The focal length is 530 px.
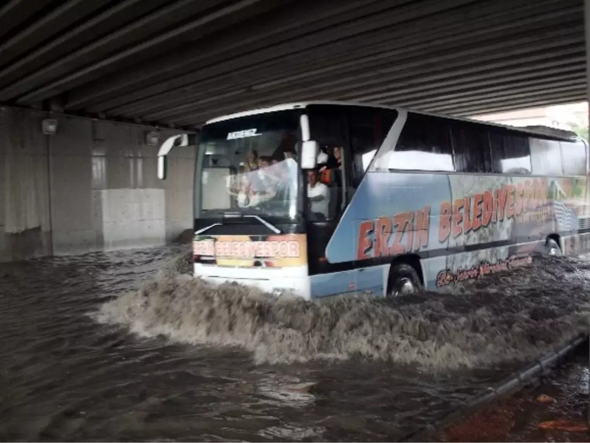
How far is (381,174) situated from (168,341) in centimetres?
393

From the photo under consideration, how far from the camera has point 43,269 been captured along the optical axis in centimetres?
1503

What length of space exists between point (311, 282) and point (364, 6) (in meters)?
5.61

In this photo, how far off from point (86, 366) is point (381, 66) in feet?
35.4

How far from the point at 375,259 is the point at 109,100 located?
42.2 ft

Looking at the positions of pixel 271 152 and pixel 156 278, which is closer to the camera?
pixel 271 152

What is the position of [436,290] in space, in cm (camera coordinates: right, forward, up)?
(245, 909, -120)

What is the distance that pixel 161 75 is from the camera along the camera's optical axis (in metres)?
14.6

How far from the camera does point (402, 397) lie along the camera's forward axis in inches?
194

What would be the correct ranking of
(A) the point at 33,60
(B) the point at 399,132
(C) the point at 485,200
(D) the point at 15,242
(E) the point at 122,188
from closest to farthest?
(B) the point at 399,132
(C) the point at 485,200
(A) the point at 33,60
(D) the point at 15,242
(E) the point at 122,188

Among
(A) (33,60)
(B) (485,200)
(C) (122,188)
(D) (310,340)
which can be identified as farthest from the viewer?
(C) (122,188)

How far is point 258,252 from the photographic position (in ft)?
24.4

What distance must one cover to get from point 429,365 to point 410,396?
96 cm

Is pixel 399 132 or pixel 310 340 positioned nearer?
pixel 310 340

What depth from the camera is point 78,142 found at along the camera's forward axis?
18.5 metres

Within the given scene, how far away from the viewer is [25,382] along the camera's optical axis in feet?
18.3

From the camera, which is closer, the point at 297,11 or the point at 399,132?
the point at 399,132

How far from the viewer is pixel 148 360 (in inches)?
247

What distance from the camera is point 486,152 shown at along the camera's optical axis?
34.3 ft

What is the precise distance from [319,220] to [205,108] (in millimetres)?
13414

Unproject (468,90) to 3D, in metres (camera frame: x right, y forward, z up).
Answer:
(5.64, 16.95, 4.25)

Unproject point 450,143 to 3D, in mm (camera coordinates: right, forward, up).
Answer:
(2827, 9536, 1423)

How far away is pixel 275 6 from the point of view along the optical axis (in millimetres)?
10023
